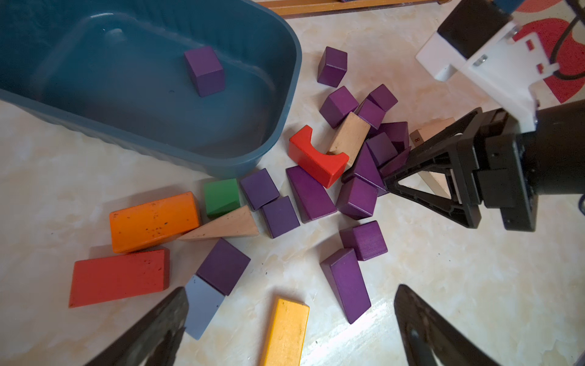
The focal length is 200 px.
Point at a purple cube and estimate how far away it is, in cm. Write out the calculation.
Position in the image: (206, 70)
Edges: (189, 75), (221, 65)
Size in the image = √((221 - 189)² + (75 - 65)²) = 34 px
Real size ≈ 3.3 cm
Distance from the camera = focal length × real size / size in the image = 200 × 3.3 / 34 = 19.4 cm
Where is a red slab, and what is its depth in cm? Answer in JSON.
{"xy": [108, 278], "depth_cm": 15.2}
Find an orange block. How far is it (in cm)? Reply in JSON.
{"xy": [147, 225], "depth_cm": 15.5}
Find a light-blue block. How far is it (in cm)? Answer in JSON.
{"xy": [204, 298], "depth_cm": 15.0}
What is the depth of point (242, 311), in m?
0.178
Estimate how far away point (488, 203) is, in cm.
13.8
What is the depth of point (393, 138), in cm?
24.2
